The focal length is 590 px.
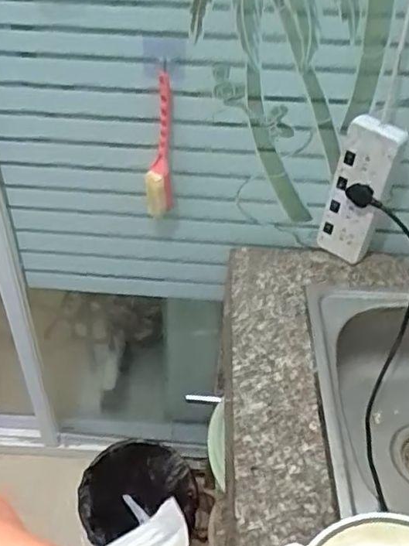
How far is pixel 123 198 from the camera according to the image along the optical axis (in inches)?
36.72

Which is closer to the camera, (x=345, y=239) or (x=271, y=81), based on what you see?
(x=271, y=81)

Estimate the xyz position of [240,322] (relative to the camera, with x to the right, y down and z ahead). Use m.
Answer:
(0.052, 0.070, 0.841)

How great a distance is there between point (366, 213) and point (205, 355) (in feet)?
1.894

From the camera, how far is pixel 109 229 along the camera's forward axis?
978 mm

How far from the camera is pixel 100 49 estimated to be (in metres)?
0.784

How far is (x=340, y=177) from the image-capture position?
0.877m

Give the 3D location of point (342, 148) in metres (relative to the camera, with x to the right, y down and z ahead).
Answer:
(0.197, -0.177, 0.869)

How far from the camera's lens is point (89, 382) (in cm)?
176.4

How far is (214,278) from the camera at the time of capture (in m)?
1.044

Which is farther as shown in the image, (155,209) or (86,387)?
(86,387)

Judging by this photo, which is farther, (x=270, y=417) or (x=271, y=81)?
(x=271, y=81)

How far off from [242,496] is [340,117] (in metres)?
0.544

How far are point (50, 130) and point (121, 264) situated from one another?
27.3cm

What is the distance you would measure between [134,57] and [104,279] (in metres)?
0.399

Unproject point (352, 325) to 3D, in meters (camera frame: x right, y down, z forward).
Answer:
(0.214, 0.076, 0.862)

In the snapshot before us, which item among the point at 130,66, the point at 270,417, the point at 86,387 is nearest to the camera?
the point at 270,417

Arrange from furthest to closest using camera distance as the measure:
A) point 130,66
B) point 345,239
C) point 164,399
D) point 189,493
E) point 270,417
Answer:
point 164,399 > point 189,493 > point 345,239 > point 130,66 > point 270,417

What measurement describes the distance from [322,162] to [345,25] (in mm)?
194

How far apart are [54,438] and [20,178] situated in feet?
2.601

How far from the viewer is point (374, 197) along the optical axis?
2.802 ft

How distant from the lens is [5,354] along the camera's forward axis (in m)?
1.930

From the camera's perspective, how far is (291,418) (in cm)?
72.6
